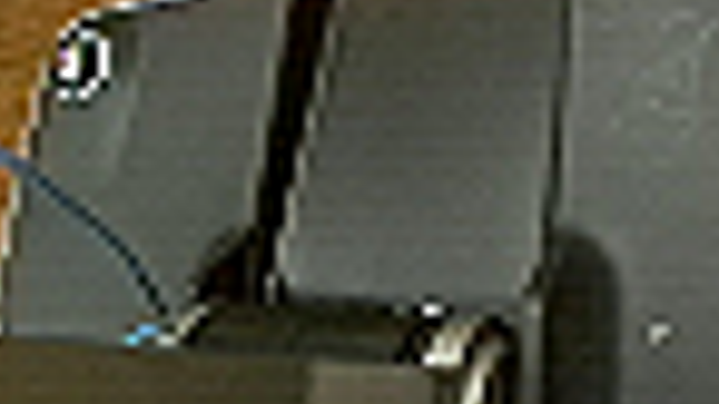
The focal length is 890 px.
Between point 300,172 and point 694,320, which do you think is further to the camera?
point 300,172

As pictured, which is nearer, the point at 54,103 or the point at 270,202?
the point at 270,202

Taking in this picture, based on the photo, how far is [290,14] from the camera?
0.606 metres

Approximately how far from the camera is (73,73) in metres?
0.662

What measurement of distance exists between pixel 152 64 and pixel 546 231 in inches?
12.77

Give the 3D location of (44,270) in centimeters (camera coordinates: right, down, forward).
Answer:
(-22.9, 5.0, 64.1)

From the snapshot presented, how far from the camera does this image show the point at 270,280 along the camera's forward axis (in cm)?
56.7

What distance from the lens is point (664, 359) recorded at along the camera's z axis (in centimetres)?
42.2

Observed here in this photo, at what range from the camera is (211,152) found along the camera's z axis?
59.5cm

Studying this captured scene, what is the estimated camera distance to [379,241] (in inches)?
21.64

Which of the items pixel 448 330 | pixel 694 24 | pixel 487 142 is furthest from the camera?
pixel 487 142

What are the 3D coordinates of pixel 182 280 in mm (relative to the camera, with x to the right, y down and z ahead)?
(-114, 51, 571)

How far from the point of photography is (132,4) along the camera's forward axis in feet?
2.209

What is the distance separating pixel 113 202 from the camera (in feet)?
2.050

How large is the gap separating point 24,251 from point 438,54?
0.336 m

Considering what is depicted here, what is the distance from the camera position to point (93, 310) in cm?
60.4

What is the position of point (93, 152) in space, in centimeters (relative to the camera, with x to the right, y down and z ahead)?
(-19.4, -3.6, 64.9)

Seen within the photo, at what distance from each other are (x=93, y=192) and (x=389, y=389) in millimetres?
364

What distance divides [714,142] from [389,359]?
198 mm

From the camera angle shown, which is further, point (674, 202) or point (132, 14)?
point (132, 14)

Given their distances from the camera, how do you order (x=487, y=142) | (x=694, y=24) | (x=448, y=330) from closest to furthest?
(x=448, y=330), (x=694, y=24), (x=487, y=142)

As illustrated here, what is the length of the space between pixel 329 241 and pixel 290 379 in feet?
0.851

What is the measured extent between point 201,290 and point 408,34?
0.219m
